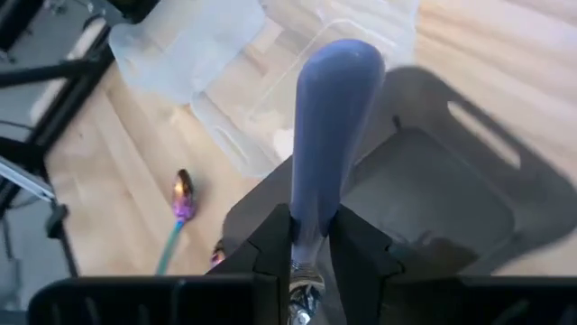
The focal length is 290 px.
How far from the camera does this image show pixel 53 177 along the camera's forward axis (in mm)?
562

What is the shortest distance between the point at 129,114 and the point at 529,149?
536 mm

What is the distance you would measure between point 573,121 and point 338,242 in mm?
243

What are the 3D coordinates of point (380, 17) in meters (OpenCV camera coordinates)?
(0.105, -0.161, 0.320)

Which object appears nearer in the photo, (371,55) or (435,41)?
(371,55)

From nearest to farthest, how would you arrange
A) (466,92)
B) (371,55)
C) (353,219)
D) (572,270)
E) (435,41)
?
(371,55)
(353,219)
(572,270)
(466,92)
(435,41)

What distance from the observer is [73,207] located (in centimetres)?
50.2

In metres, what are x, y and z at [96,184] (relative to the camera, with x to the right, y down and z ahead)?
(-0.317, 0.035, 0.486)

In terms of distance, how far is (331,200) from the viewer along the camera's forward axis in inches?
3.55

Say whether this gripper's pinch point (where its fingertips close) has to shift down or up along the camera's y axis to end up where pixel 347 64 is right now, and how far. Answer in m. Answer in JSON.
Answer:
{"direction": "up", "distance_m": 0.039}

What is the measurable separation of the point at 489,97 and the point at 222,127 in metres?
0.293

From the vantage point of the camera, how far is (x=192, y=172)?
15.30 inches

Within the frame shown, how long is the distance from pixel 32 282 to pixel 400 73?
659 millimetres

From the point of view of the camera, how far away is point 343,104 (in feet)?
0.214

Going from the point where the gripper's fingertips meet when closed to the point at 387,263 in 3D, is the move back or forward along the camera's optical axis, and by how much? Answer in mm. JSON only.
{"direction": "back", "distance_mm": 45}

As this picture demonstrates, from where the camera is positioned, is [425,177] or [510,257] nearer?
[510,257]

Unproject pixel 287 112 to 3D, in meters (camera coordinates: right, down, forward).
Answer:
(0.001, -0.060, 0.343)

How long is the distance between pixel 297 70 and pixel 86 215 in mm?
415

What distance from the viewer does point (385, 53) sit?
30.6 centimetres

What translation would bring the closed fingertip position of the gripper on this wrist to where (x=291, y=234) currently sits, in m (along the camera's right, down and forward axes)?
(-0.009, 0.003, -0.019)

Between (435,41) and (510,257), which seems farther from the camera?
(435,41)

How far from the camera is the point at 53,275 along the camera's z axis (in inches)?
18.68

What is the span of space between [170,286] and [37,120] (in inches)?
30.81

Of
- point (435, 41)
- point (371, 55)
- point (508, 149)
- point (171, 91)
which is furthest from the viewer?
point (171, 91)

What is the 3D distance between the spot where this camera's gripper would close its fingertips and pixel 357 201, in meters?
0.176

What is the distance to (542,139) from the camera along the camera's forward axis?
22.3 centimetres

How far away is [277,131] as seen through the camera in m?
0.343
